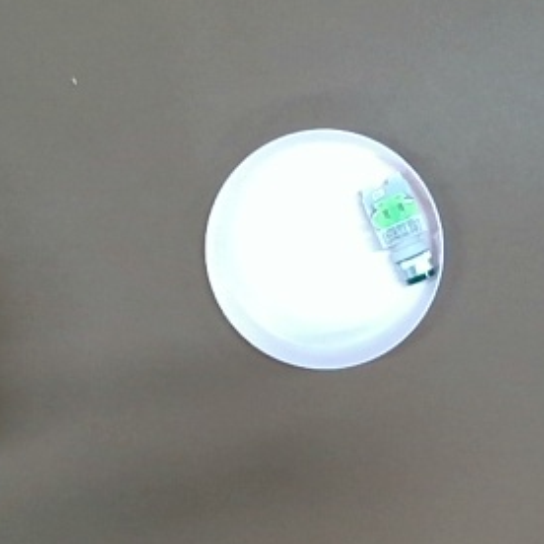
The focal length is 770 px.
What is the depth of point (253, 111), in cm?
58.8
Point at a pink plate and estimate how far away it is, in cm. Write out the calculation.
Position in the image: (294, 269)
Edge pixels: (239, 164), (409, 334)
Size in the image = √((409 − 239)² + (334 − 164)²) = 240 px
Physical size ≈ 18.5 cm
Depth = focal length × physical size ÷ size in the image = 770 × 18.5 ÷ 240 = 59.4 cm
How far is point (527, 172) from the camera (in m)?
0.588
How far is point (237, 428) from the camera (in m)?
0.633
